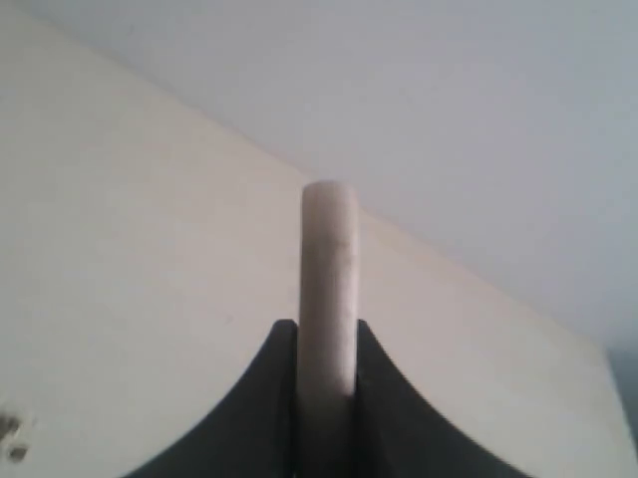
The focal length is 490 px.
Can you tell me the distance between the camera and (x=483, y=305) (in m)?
0.69

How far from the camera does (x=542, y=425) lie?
619 mm

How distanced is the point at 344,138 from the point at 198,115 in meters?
0.16

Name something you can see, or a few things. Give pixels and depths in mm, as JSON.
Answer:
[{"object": "paint brush", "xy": [328, 259], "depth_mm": 89}]

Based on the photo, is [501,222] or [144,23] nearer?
[144,23]

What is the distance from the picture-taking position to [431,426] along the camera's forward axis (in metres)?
0.07

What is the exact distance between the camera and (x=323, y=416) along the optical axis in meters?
0.09

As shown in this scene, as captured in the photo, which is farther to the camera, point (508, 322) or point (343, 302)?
point (508, 322)

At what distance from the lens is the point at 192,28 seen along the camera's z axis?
1.532ft

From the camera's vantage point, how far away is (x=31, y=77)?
1.463ft

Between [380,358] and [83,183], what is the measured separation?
0.39 metres

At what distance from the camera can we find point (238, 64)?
19.28 inches

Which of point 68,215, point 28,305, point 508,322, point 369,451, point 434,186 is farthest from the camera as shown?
point 508,322

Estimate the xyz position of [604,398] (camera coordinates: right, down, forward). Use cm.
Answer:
(43.7, 27.2, 75.4)

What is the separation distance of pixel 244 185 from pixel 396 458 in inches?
19.10

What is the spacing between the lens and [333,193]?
0.09 meters

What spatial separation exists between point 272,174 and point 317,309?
49.6cm

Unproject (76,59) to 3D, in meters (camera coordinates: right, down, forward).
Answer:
(-0.237, -0.158, 0.488)
